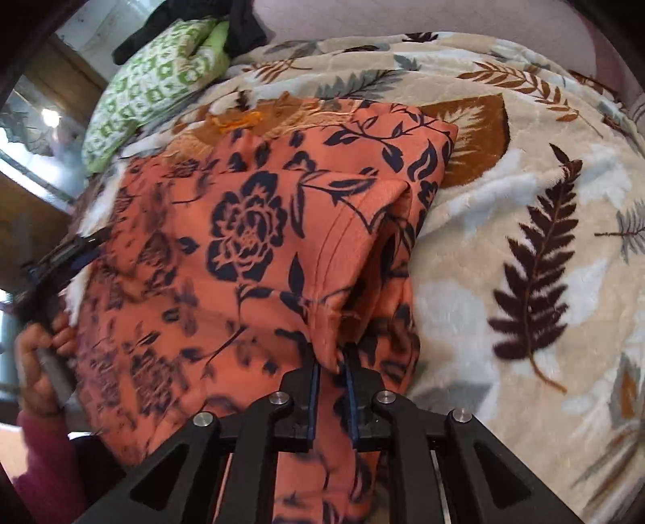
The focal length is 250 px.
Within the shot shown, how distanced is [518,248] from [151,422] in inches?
12.81

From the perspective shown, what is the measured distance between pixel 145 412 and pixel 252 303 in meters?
0.166

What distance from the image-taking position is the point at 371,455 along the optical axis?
11.7 centimetres

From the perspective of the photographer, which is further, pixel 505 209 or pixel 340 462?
pixel 505 209

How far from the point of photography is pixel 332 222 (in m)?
0.111

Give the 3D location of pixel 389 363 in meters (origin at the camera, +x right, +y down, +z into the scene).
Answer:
(0.034, 0.045, 0.129)

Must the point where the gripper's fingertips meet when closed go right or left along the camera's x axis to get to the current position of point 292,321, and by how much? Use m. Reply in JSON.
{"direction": "left", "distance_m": 0.021}

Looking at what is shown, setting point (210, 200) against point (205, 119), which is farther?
point (205, 119)

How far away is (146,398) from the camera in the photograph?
0.544 ft

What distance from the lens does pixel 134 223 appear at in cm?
23.1

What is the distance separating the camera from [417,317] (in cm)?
14.0

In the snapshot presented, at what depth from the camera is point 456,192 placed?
15.6 cm

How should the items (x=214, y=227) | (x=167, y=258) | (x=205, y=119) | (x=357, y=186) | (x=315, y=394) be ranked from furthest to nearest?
(x=205, y=119) → (x=167, y=258) → (x=214, y=227) → (x=357, y=186) → (x=315, y=394)

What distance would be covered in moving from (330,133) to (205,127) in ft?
0.650

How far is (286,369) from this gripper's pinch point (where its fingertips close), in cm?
3.3

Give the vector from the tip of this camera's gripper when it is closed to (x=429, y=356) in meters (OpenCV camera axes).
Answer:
(0.058, 0.006, 0.002)

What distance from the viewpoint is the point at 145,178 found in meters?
0.256

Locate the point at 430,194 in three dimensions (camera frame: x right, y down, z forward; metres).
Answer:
(0.068, -0.058, 0.145)

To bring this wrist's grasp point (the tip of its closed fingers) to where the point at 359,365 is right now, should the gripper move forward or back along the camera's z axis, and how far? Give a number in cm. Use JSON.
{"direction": "back", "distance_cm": 3.4}

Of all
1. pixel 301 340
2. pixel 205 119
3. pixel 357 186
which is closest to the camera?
pixel 357 186

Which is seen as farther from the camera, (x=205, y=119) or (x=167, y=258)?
(x=205, y=119)

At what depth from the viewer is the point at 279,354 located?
145 millimetres

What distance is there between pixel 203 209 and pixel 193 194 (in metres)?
0.026

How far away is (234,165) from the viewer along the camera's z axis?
190 millimetres

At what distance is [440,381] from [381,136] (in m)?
0.179

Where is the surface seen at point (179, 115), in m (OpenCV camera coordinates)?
(-0.296, -0.335, 0.341)
